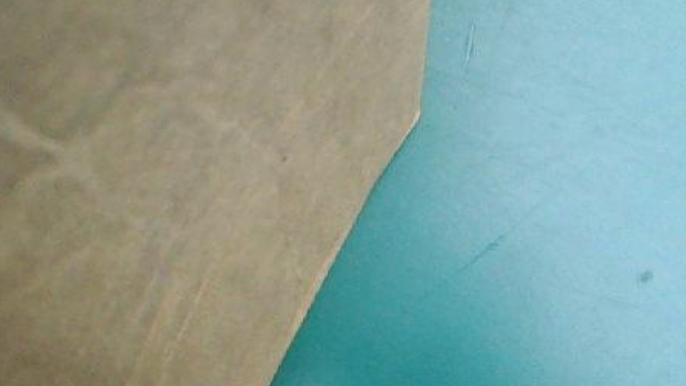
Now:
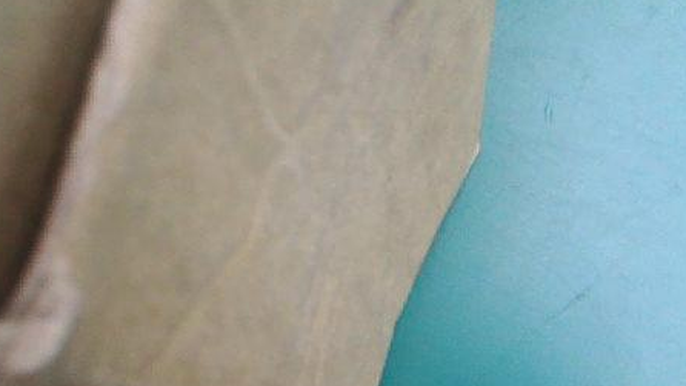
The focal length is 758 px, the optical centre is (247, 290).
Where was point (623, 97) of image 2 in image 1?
[547, 31]
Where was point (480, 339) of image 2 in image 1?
[391, 289]
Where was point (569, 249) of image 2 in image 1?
[485, 195]
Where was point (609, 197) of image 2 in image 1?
[528, 140]
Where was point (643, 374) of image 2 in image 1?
[554, 327]
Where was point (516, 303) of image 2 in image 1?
[428, 252]
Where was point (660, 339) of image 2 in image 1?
[573, 291]
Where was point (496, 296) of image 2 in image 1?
[408, 243]
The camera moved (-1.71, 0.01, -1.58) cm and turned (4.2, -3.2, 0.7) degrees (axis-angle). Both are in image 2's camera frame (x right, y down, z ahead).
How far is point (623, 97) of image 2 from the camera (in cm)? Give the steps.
Match in image 1: (547, 31)
Lens distortion: small
With the camera's turn undone = (547, 31) rotated by (-4.2, 3.2, -0.7) degrees = (587, 82)
Disparity in x = 587 - 623 = -36 px
Pixels from centre = 587 - 247 = 340 px
Depth = (focal length · move right - pixels from centre · move ahead) / disparity = (758 · (-1.71) - 340 · (-1.58)) / (-36) = (-1296.18 - (-537.2)) / (-36) = -758.98 / (-36) = 21.1 cm
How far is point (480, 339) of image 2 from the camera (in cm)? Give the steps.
Match in image 1: (391, 289)
Lens distortion: small
With the camera's turn undone = (391, 289) rotated by (-4.2, 3.2, -0.7) degrees = (436, 343)
Disparity in x = 436 - 480 = -44 px
Pixels from centre = 436 - 247 = 189 px
Depth = (focal length · move right - pixels from centre · move ahead) / disparity = (758 · (-1.71) - 189 · (-1.58)) / (-44) = (-1296.18 - (-298.62)) / (-44) = -997.56 / (-44) = 22.7 cm
